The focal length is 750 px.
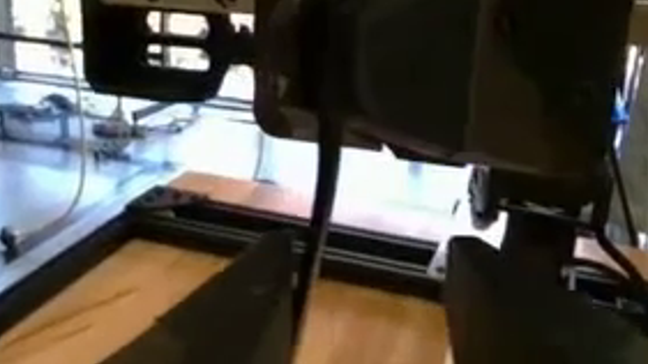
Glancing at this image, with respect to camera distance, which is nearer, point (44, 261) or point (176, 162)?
point (44, 261)

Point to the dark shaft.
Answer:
(326, 125)

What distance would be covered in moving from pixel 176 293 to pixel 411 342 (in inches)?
7.62

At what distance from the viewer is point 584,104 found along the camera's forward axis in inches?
5.29

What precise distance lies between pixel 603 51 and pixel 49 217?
253.9cm

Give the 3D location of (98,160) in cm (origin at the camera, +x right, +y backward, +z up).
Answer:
(-91.3, -298.6, 9.0)

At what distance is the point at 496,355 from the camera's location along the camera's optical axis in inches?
3.39

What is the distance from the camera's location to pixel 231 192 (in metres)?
0.78

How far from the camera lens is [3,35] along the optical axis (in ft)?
11.74

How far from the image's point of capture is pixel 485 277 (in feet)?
0.29

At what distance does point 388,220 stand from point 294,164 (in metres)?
2.27

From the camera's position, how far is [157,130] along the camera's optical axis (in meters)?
3.30

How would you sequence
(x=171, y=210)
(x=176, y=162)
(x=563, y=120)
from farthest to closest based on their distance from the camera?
(x=176, y=162), (x=171, y=210), (x=563, y=120)

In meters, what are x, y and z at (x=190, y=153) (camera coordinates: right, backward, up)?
(-0.553, -3.064, 0.121)

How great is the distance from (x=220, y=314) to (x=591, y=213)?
549 mm

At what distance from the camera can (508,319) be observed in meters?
0.08

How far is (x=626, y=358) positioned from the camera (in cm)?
6.9

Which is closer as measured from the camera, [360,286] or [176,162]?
[360,286]
